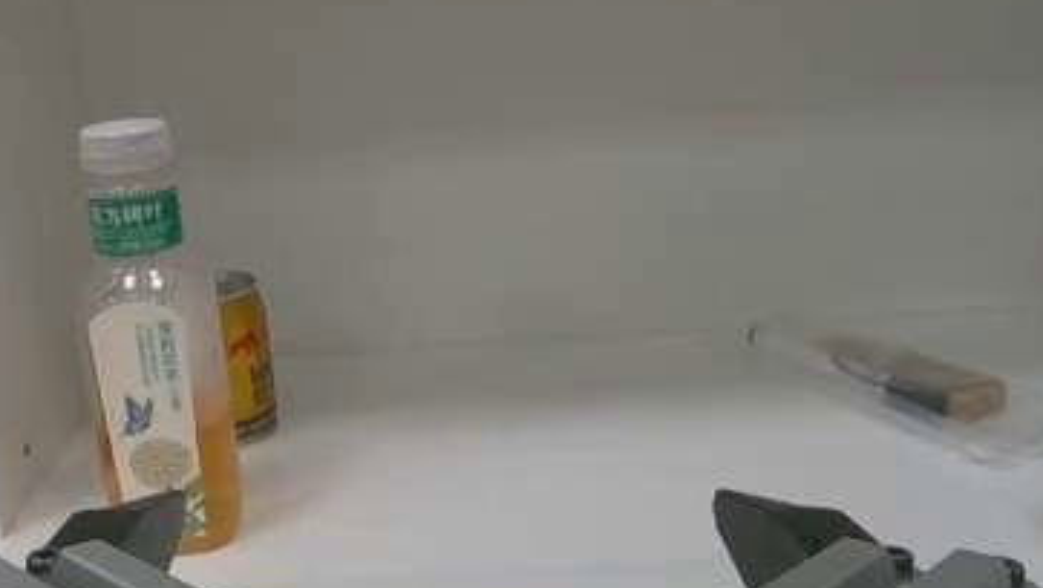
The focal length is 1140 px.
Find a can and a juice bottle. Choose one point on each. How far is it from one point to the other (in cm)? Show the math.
Can: pixel (246, 315), depth: about 63.4 cm
Juice bottle: pixel (148, 306), depth: about 50.4 cm
Gap in the image plane: about 2.9 cm
Depth gap = 63.4 - 50.4 = 13.0 cm
Total distance = sqrt(gap in the image plane^2 + depth gap^2) = sqrt(2.9^2 + 13.0^2) = 13.3 cm
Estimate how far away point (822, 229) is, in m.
0.756
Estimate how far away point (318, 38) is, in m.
0.730
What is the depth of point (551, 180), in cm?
75.1
